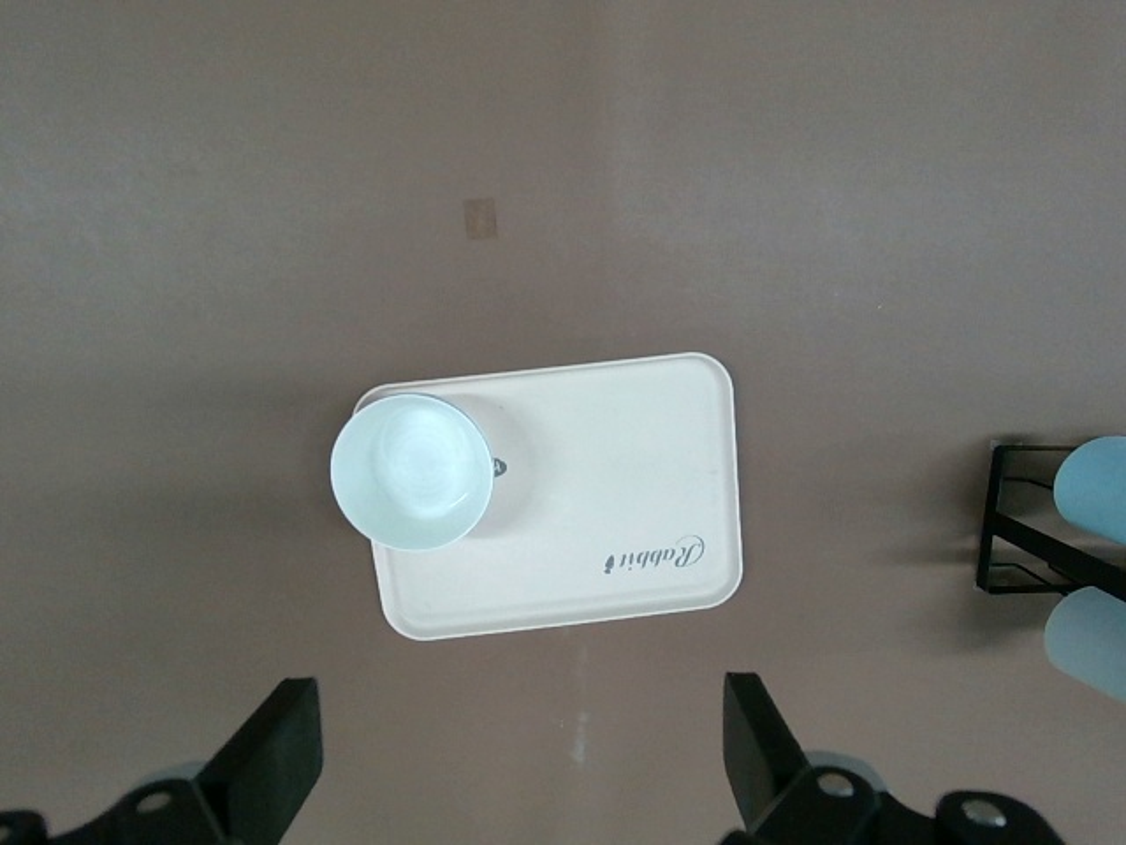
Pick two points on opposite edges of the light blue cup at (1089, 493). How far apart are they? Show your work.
Physical size ~ 6.7 cm
Edge pixels: (1089, 442), (1089, 532)
Apparent size = 532 - 442 = 90 px
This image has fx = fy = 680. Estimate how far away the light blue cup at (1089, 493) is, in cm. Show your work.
Depth = focal length * physical size / apparent size = 680 * 6.7 / 90 = 50.6 cm
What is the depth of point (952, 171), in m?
0.534
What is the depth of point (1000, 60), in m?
0.519
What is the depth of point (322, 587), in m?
0.580
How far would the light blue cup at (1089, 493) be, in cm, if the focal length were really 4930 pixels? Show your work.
Depth = focal length * physical size / apparent size = 4930 * 6.7 / 90 = 367.0 cm
